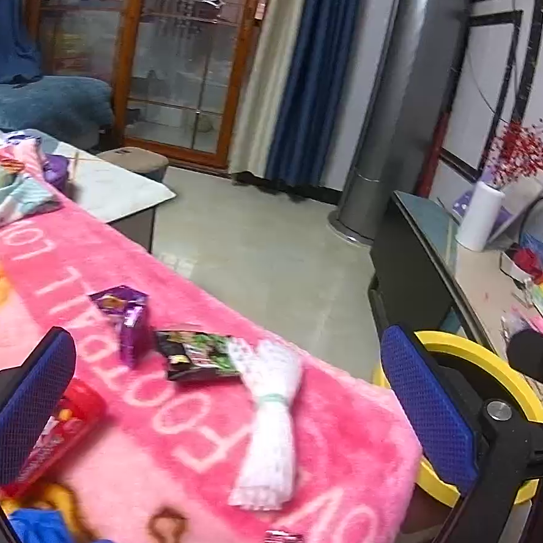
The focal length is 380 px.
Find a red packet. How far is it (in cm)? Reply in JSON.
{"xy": [76, 416], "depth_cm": 19.2}
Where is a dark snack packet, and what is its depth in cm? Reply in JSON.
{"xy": [194, 354], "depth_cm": 26.4}
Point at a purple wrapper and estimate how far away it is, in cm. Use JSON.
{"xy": [126, 308], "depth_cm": 27.0}
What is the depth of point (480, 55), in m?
1.344
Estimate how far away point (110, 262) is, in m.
0.380
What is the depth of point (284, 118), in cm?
193.3
